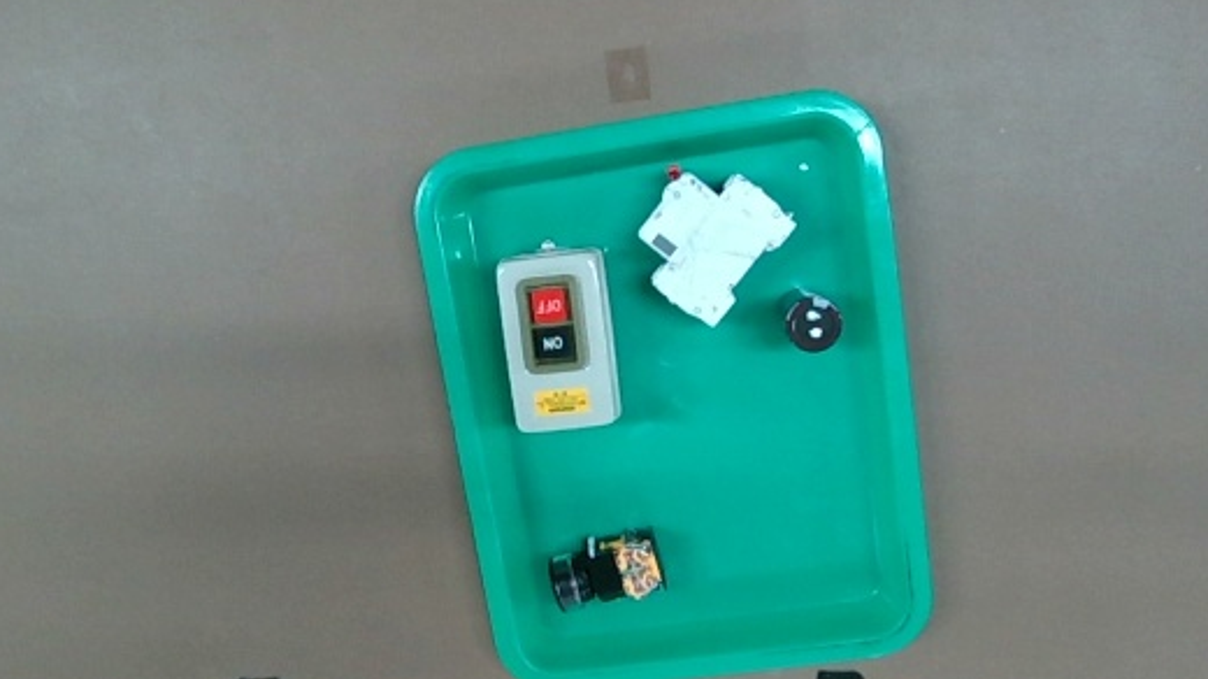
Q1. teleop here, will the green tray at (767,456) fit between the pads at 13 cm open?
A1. no

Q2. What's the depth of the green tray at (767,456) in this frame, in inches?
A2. roughly 21.5 in

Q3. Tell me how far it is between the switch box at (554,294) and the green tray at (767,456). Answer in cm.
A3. roughly 16.7 cm

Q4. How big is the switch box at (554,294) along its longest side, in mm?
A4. roughly 99 mm

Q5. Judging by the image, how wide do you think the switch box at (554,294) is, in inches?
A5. roughly 2.3 in

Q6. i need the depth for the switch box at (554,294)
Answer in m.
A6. roughly 0.487 m

